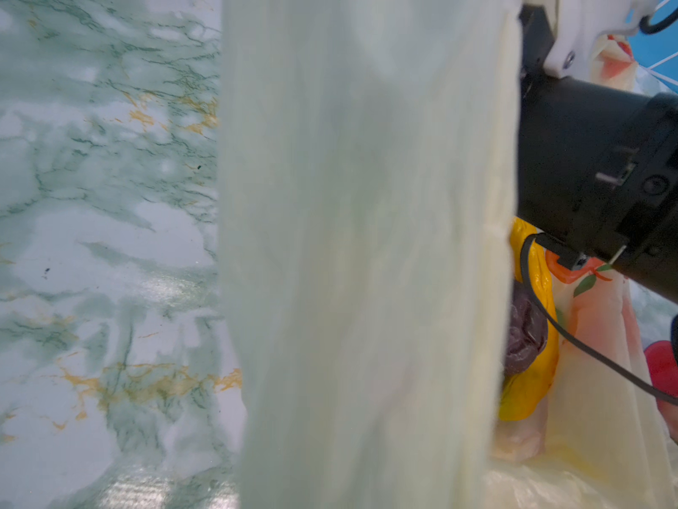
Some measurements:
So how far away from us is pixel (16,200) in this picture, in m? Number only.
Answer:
0.157
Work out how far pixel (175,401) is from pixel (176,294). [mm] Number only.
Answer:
54
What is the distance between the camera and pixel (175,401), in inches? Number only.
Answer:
6.5
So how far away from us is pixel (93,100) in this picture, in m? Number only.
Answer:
0.172
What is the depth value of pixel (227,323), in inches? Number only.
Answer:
7.0
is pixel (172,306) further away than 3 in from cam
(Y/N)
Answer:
Y
